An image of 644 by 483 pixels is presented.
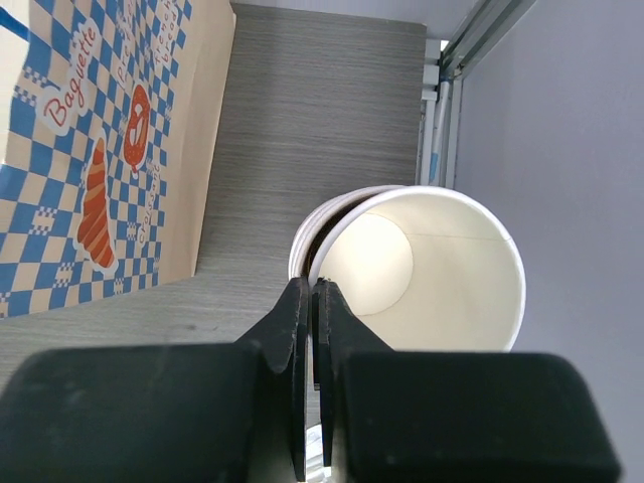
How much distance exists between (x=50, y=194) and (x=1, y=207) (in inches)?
1.00

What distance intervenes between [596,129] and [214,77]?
325 millimetres

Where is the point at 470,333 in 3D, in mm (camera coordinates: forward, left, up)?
(166, -62, -39)

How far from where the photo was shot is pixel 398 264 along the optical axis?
207 millimetres

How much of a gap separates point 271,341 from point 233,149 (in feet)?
1.190

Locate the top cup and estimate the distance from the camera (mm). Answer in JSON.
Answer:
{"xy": [443, 272], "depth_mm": 187}

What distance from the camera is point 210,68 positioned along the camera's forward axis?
372 millimetres

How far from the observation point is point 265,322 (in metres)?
0.098

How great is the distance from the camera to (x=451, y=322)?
178 millimetres

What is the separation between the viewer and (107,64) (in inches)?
7.55

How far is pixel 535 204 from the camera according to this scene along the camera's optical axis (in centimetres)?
29.7

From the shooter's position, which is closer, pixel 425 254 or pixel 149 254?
pixel 425 254

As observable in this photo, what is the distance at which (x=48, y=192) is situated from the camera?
0.160 m

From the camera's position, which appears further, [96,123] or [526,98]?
[526,98]

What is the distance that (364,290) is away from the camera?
8.15 inches

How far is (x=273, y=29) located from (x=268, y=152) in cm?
13.4

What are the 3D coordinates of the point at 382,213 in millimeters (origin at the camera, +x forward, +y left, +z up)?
(195, -29, 14)

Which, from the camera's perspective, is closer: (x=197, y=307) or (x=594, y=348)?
(x=594, y=348)
